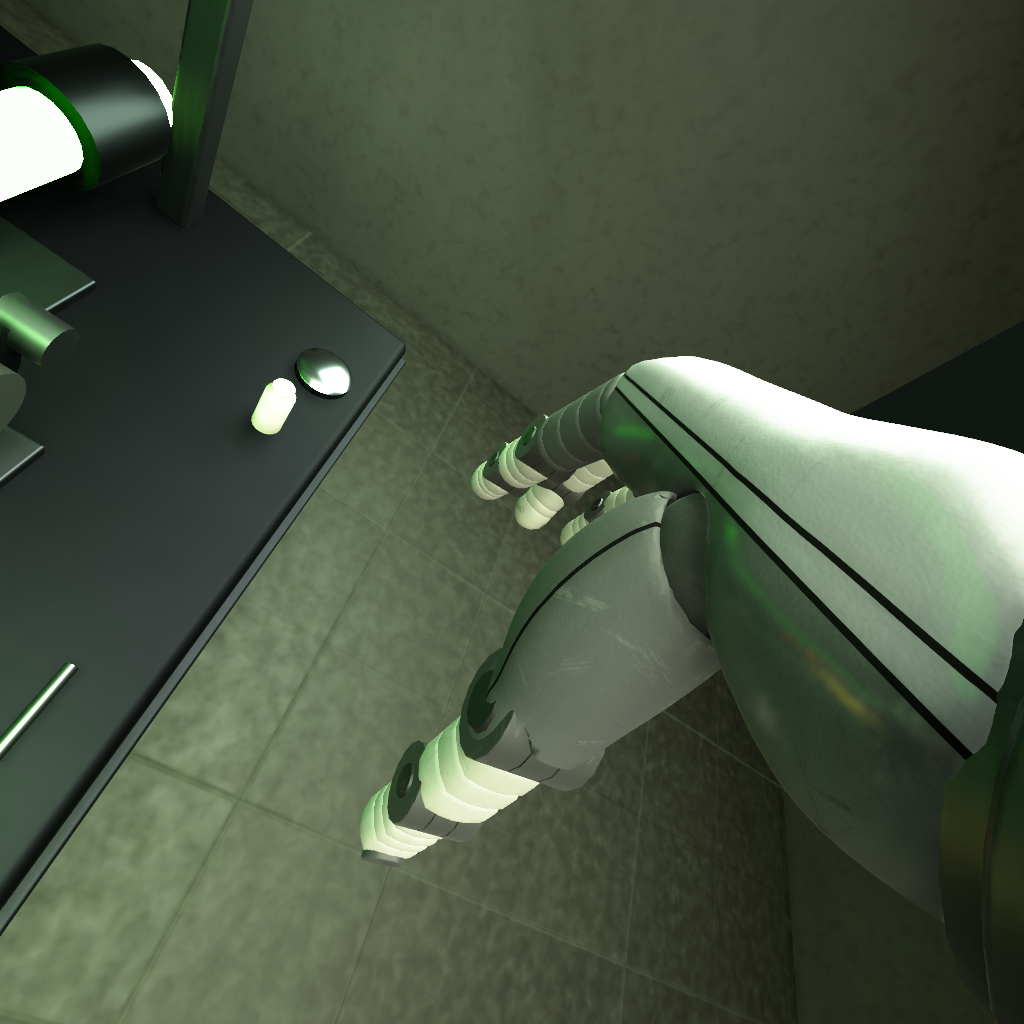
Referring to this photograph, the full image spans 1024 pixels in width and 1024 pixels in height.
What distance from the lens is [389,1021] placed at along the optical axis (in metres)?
1.347

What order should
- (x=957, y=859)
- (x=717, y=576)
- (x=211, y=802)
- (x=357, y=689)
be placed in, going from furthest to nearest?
(x=357, y=689)
(x=211, y=802)
(x=717, y=576)
(x=957, y=859)

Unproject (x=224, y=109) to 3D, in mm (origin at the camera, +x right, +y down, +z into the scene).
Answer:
(-471, -659, 899)

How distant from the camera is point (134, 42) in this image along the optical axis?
6.589 ft

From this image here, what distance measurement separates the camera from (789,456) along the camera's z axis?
2.58 inches

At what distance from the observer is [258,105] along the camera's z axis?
205.5 centimetres

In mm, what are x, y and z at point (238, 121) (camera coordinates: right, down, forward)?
(-1054, -1505, 2114)

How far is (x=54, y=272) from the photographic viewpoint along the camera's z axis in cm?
83.8

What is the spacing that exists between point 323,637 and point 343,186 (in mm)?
1764

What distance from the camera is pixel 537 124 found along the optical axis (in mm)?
1870

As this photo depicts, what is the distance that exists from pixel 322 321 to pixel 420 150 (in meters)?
1.283

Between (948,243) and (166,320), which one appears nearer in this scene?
(166,320)

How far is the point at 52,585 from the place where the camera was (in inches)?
27.24

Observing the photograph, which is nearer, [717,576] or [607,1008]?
[717,576]

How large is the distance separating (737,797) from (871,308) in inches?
82.00

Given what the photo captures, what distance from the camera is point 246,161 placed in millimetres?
2218

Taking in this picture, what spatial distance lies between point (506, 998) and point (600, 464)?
1918 mm

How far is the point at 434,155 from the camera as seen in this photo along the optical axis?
202.3 centimetres

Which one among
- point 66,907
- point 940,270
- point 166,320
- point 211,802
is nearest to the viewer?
point 166,320

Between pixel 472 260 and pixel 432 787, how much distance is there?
2.431 m

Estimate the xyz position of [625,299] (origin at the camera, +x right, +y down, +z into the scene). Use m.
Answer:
(0.460, -0.862, 2.226)

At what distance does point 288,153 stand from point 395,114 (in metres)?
0.500

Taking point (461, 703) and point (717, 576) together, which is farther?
point (461, 703)
